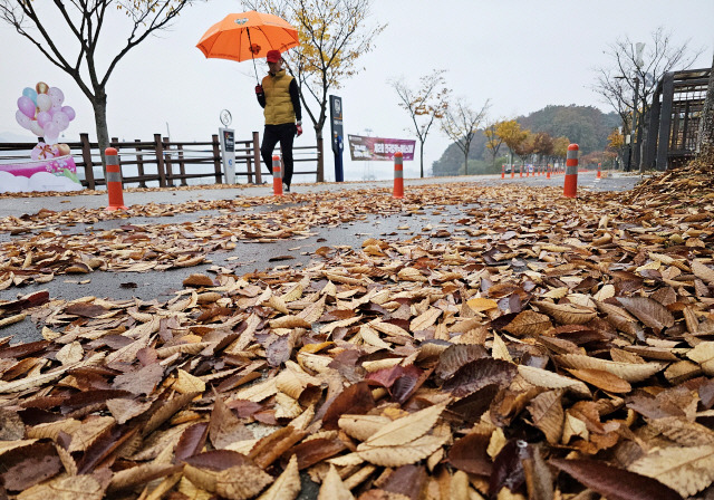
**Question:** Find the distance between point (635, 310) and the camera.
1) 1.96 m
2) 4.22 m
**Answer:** 1

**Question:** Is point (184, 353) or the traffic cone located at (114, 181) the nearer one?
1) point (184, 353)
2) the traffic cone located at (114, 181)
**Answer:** 1

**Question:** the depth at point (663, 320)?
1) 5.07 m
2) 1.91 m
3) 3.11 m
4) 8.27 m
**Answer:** 2

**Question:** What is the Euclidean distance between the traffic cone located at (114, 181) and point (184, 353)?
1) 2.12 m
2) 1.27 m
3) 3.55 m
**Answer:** 3

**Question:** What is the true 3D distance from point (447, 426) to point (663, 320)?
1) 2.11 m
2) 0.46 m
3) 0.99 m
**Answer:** 3

